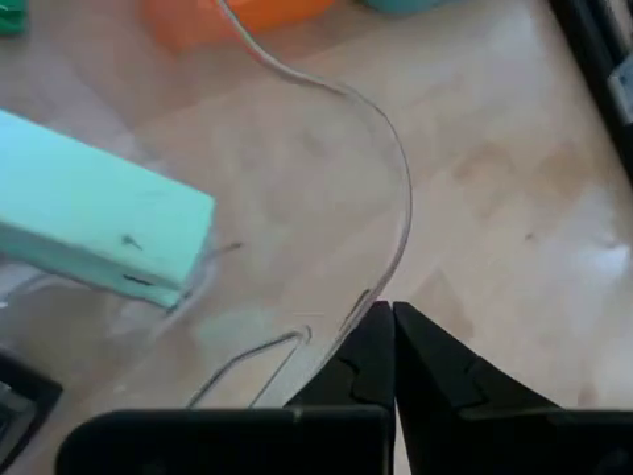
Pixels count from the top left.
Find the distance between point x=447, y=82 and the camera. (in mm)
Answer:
282 millimetres
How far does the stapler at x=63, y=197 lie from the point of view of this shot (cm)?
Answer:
11.7 centimetres
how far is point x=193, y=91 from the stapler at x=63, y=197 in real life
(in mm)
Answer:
92 millimetres
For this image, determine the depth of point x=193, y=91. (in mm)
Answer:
191 millimetres
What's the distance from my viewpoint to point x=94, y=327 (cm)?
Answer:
15.8 centimetres
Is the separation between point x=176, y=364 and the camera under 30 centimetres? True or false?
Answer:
true
